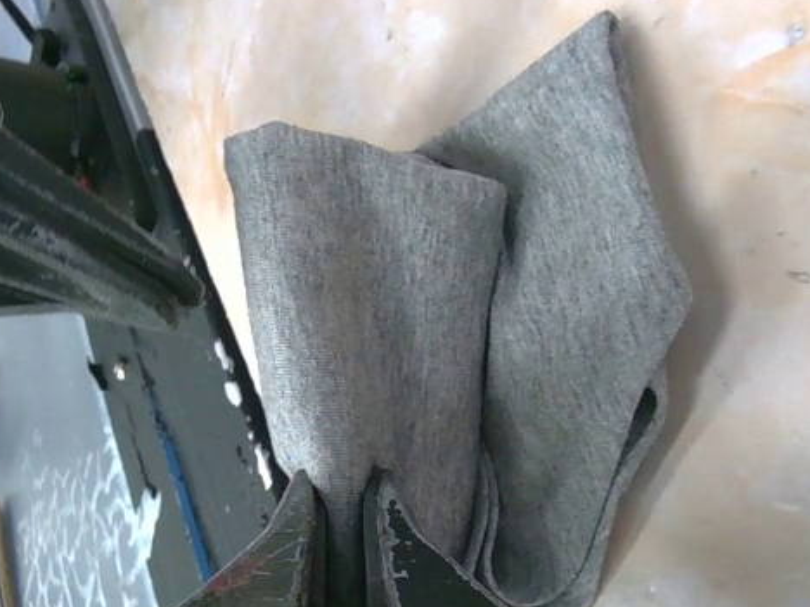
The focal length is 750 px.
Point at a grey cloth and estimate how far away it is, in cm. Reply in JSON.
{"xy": [468, 291], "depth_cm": 14.6}
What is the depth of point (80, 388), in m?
0.414
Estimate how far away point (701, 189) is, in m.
0.122
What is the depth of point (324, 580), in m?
0.090
